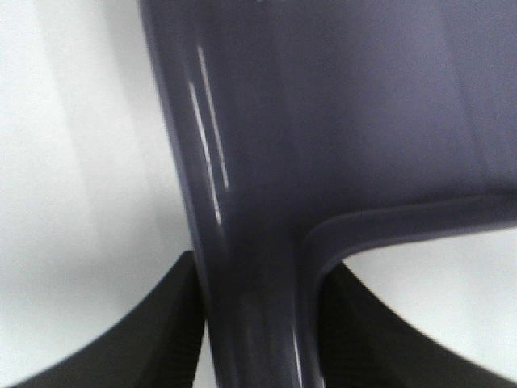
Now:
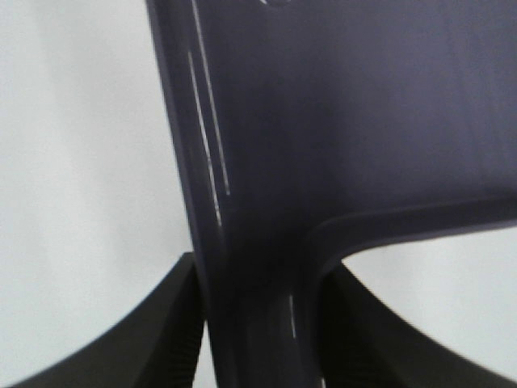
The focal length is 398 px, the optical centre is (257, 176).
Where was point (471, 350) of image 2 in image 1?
out of view
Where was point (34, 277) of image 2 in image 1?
out of view
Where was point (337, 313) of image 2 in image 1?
on the gripper
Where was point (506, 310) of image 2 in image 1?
out of view
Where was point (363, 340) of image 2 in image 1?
on the gripper
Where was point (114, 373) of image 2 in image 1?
on the gripper
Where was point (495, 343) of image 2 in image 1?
out of view
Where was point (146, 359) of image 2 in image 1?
on the gripper
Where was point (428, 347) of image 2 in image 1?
on the gripper
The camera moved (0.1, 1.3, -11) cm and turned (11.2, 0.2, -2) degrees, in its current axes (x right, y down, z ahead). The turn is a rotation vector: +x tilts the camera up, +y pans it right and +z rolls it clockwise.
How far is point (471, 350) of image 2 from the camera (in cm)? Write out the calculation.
In image 1: out of view, so can't triangulate
Estimated depth ≈ 23.7 cm
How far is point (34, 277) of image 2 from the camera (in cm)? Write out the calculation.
In image 1: out of view, so can't triangulate
Estimated depth ≈ 21.9 cm
